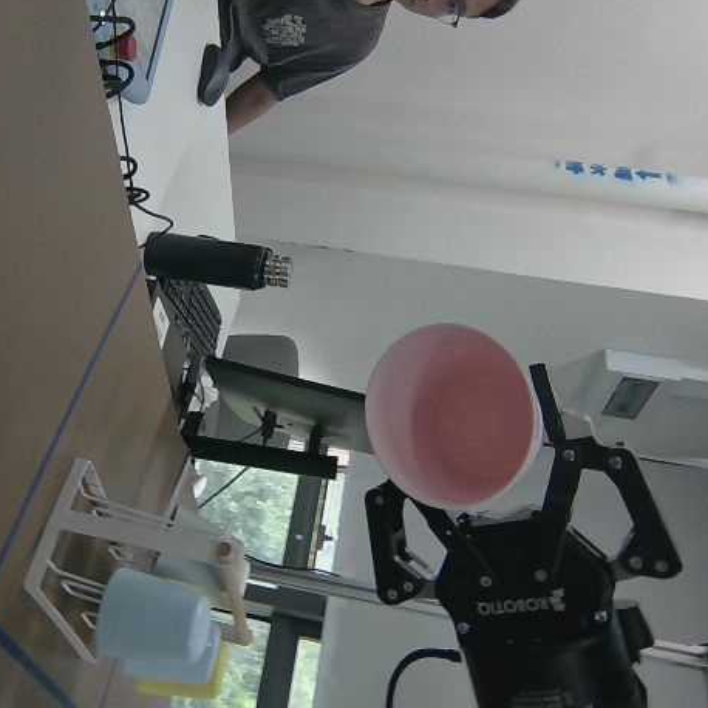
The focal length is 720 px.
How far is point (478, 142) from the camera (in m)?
2.75
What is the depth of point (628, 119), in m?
2.55
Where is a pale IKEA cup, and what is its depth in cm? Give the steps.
Pixel: (152, 619)
Edges: (99, 610), (210, 621)
Apparent size = √((210 - 99)² + (621 - 610)²) = 112 px
Physical size ≈ 9.7 cm
Depth = focal length × physical size / apparent size = 720 × 9.7 / 112 = 62.4 cm
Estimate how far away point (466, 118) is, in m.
2.69
